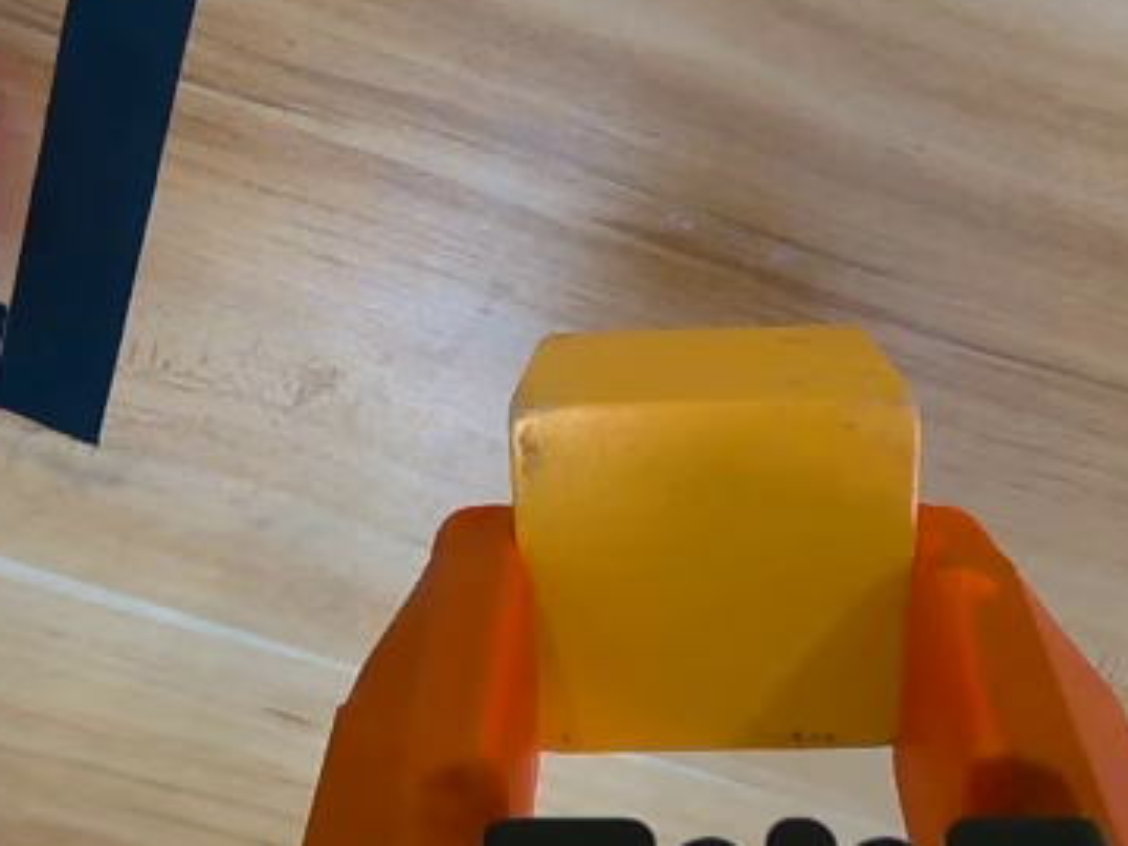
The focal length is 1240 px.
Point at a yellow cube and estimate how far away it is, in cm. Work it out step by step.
Pixel: (711, 479)
Endpoints: (521, 542), (913, 535)
Size in pixels = sqrt((913 - 521)^2 + (542 - 535)^2) = 392 px
Physical size: about 4.1 cm
Distance from the camera = focal length * physical size / size in pixels = 1240 * 4.1 / 392 = 13.0 cm
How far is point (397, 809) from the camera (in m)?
0.096
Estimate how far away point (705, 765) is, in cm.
24.5
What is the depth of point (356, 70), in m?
0.202
